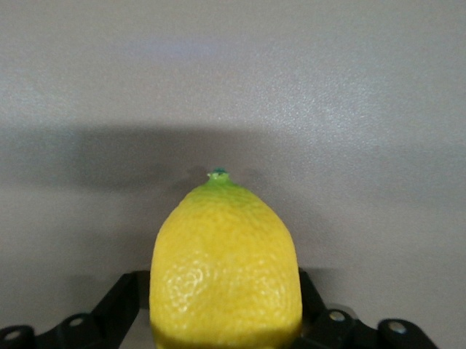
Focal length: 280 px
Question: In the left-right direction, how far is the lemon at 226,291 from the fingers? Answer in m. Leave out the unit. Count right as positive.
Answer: 0.007

